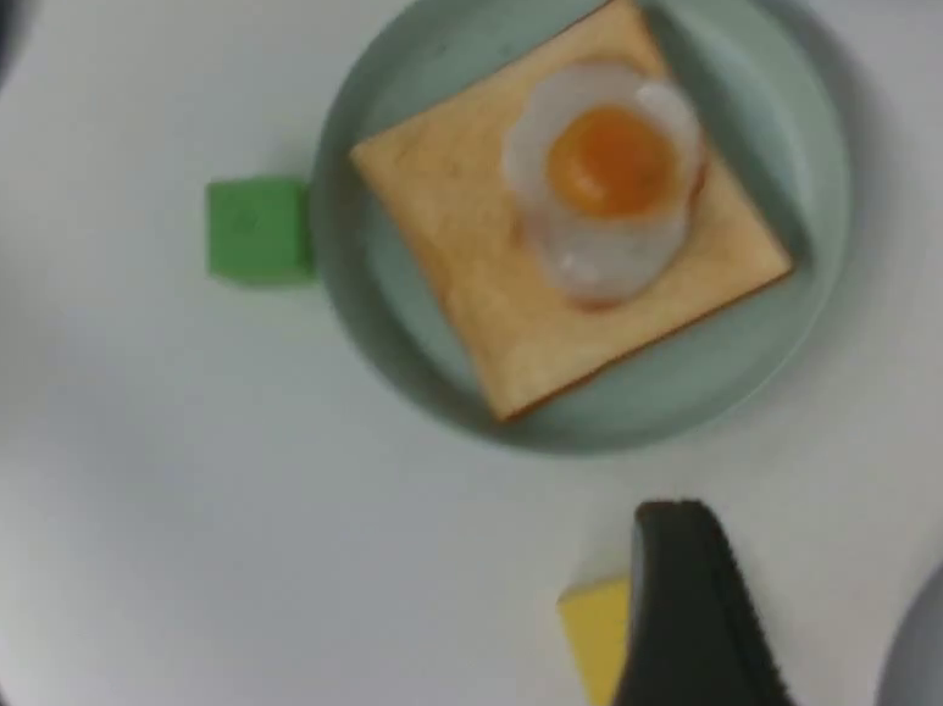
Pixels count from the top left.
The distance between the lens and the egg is 37.3 centimetres.
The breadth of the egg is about 6.7 centimetres.
